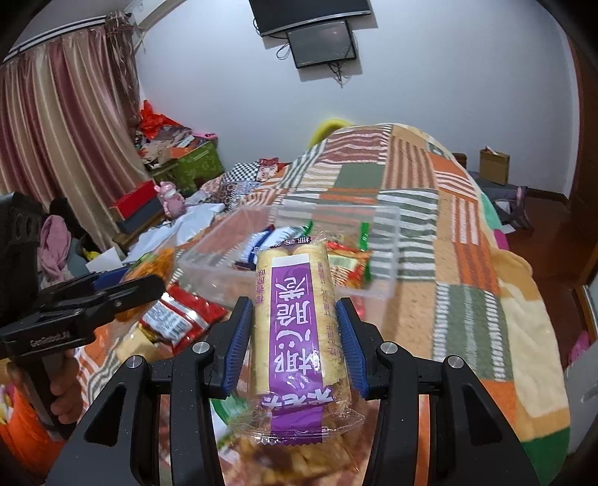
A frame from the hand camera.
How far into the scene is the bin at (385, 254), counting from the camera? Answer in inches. Maybe 12.4 in.
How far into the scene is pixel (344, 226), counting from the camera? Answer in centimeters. 31.8 cm.
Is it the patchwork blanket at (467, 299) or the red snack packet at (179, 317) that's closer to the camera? The nearer one is the patchwork blanket.
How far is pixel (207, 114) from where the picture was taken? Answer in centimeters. It's 159.3 cm away.
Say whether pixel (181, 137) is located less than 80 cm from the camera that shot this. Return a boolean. False
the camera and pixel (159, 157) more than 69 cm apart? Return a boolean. True
